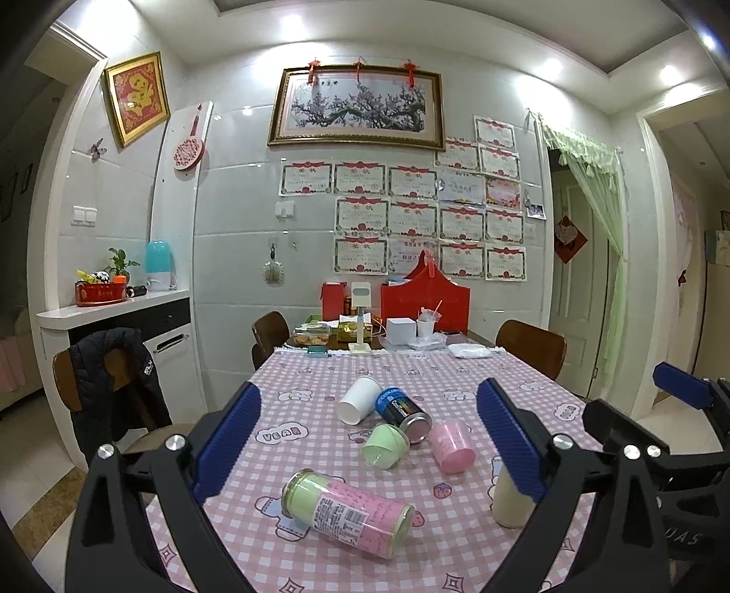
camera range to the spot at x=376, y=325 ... 131.7 cm
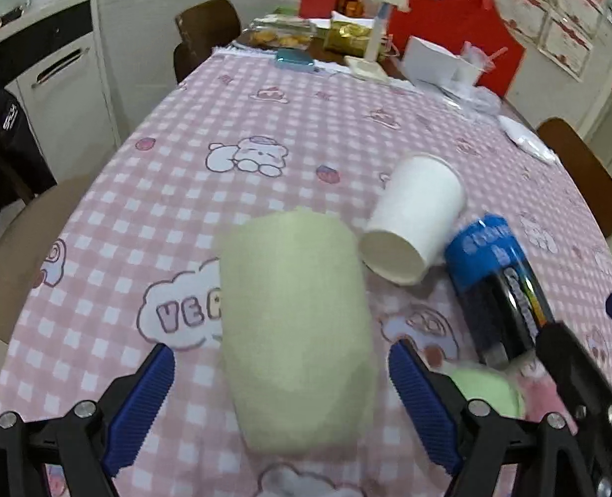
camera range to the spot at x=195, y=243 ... 21.5 cm
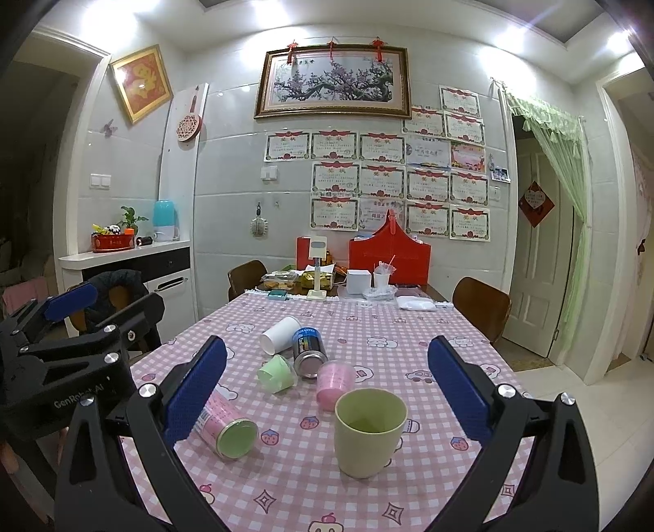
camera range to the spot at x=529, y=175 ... 164.5 cm
